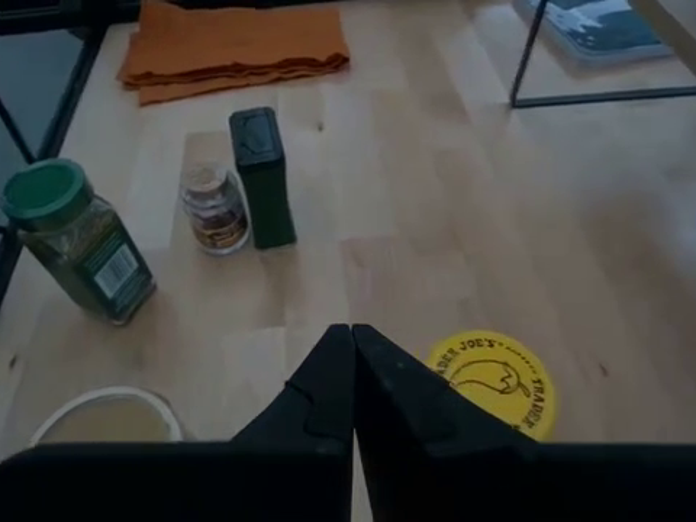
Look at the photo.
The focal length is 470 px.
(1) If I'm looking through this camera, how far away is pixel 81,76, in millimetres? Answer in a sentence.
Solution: In this image, the depth of pixel 81,76 is roughly 489 mm.
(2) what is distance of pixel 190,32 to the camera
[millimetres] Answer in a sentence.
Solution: From where the picture was taken, pixel 190,32 is about 504 mm away.
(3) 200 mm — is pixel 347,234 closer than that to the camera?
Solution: no
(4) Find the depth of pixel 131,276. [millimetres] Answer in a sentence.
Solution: The z-distance from the camera to pixel 131,276 is 293 mm.
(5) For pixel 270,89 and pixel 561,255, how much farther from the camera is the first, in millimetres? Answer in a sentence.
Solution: Subtracting the depth of pixel 561,255 from that of pixel 270,89 gives 124 mm.
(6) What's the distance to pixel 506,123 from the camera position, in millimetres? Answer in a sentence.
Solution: The depth of pixel 506,123 is 430 mm.
